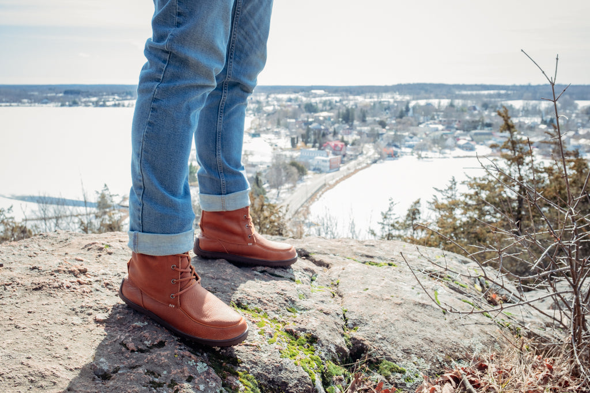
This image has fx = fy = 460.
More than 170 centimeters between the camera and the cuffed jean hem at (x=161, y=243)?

nope

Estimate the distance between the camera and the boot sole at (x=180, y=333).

roughly 98.7 centimeters

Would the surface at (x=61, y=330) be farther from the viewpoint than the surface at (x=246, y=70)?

nope

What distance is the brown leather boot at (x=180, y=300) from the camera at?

roughly 100.0 centimeters

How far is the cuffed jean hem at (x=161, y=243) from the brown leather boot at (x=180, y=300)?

roughly 13.5 centimeters

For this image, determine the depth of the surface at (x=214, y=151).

roughly 126.4 centimeters

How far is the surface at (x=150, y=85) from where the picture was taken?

roughly 93.1 centimeters

